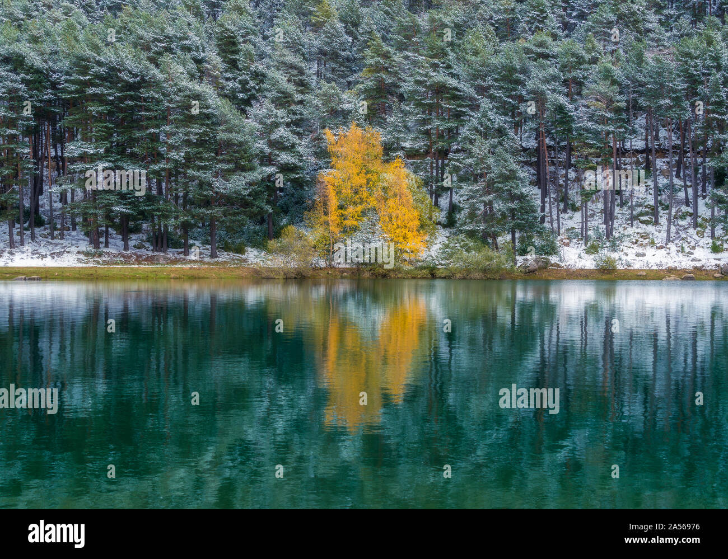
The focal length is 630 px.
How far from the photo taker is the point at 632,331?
29578mm

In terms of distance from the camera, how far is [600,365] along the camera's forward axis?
72.6 feet

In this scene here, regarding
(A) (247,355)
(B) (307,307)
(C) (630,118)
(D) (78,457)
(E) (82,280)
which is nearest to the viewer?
(D) (78,457)

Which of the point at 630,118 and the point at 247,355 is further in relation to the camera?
the point at 630,118

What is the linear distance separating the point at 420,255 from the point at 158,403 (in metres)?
53.3

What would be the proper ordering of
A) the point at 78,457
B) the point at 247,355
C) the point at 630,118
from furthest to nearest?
the point at 630,118
the point at 247,355
the point at 78,457

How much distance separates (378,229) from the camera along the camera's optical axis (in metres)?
65.6

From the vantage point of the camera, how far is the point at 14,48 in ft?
223

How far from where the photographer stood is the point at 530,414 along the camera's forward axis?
16641 millimetres

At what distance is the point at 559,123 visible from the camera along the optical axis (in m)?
73.6

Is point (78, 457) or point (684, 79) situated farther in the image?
point (684, 79)

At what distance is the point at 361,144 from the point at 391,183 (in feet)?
20.8

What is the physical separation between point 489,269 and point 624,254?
15.9 meters

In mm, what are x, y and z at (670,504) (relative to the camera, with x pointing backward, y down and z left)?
(-11320, 4073, -5547)

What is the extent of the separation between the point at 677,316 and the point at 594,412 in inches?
846

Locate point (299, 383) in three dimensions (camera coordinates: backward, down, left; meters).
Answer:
(-19.67, 3.27, 2.03)

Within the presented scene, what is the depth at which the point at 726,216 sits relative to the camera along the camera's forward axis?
68688mm

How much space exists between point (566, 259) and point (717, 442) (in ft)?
188

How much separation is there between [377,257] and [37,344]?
44.4 meters

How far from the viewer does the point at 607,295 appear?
1874 inches

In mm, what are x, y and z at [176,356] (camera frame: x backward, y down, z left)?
(-23797, 2939, 7125)

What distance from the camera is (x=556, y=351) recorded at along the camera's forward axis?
2450cm

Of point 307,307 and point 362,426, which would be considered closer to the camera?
point 362,426
